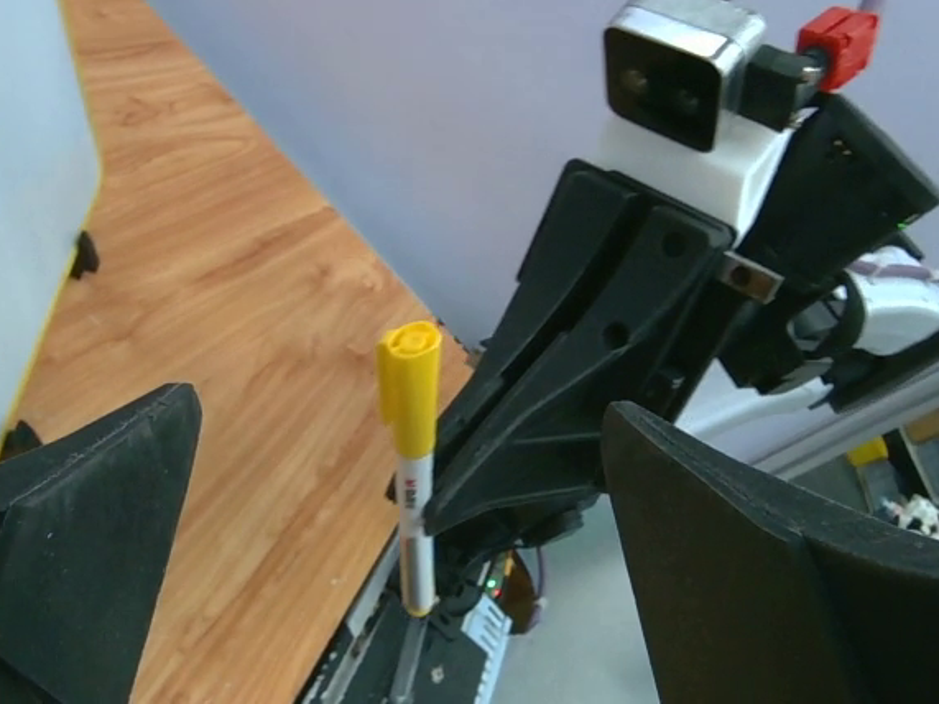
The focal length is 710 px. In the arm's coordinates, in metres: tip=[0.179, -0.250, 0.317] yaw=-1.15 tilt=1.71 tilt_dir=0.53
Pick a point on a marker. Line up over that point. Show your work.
Marker: pixel (408, 349)
Going straight down, the gripper lands: below the picture
Error right in the picture ~ 0.000 m
Error up in the picture ~ 0.014 m
Picture right, in the arm's axes = (cos(yaw), sin(yaw)) = (cos(-1.15), sin(-1.15)) = (0.408, -0.913)
Picture up, in the arm's axes = (-sin(yaw), cos(yaw)) = (0.913, 0.408)
Move = error right * picture right + error up * picture up = 0.000 * (0.408, -0.913) + 0.014 * (0.913, 0.408) = (0.013, 0.006) m
Target = tip + move = (0.179, -0.250) + (0.013, 0.006) = (0.192, -0.244) m
Distance to move = sqrt(0.013**2 + 0.006**2) = 0.014 m
Lined up to begin with (within 0.02 m)? 0.014 < 0.02, so yes
